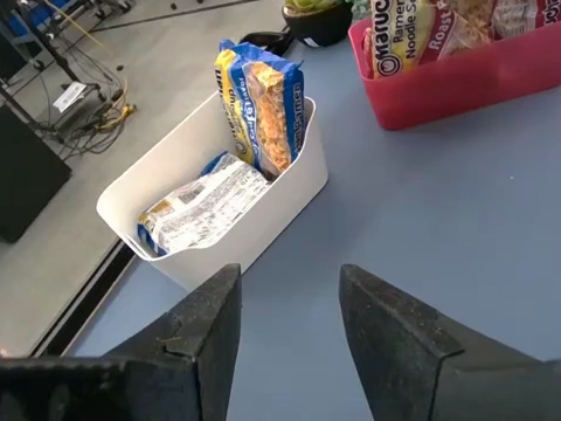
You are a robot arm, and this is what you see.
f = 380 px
Euclidean distance to the gripper's fingertips: which is smaller, that of the white plastic bin @ [277, 216] or that of the silver packet @ [201, 205]? Name the object. white plastic bin
Would the fingertips end up short of the blue-and-yellow packet @ [260, 105] if the gripper moved forward exactly 96 mm? Return a boolean. true
The silver packet @ [201, 205] remains still. In the picture, must the blue-and-yellow packet @ [260, 105] travel down or up to get to it? down
